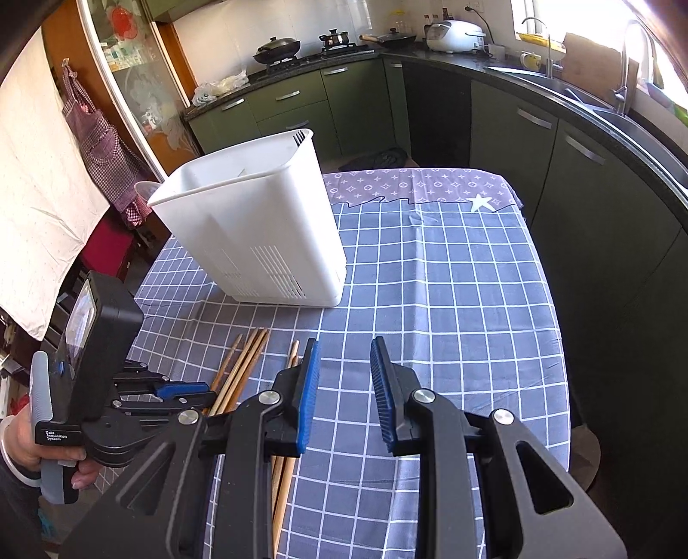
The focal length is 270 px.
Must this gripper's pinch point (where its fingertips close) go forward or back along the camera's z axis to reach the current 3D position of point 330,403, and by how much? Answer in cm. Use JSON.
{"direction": "forward", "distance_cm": 7.9}

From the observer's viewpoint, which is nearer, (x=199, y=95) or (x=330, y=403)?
(x=330, y=403)

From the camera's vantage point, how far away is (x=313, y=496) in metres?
0.161

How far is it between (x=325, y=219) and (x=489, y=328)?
0.174 m

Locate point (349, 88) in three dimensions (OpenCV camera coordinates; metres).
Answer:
(0.049, -1.225, 1.333)

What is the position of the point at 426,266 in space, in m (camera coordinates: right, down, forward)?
(0.089, -0.018, 0.268)

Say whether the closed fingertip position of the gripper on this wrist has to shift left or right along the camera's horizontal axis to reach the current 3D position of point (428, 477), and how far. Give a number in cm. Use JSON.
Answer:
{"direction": "right", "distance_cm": 2.0}

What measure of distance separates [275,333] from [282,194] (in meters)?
0.155

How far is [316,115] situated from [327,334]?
1651 millimetres

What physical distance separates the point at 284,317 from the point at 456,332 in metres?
0.171

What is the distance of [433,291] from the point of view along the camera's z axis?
250 mm

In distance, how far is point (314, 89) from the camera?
4.256 feet

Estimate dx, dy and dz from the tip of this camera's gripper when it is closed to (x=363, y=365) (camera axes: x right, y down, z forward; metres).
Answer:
(0.018, 0.035, 0.093)

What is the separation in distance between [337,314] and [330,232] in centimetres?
8.6

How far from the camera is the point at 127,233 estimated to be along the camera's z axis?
1128mm

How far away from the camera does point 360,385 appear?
0.213 meters

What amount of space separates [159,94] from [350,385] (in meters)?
1.721

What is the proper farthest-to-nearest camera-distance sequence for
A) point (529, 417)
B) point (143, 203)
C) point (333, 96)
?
point (333, 96) > point (143, 203) > point (529, 417)

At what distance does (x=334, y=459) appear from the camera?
17.9 cm

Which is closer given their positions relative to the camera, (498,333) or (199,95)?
(498,333)

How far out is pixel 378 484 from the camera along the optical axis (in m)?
0.159

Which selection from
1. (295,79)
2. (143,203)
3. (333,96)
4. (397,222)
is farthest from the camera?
(333,96)

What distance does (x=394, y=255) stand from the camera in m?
0.286

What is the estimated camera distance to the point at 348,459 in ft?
0.580

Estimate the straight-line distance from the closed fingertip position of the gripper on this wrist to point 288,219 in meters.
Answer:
0.094

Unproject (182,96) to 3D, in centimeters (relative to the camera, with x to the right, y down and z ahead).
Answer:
(-107.3, -126.4, 120.6)
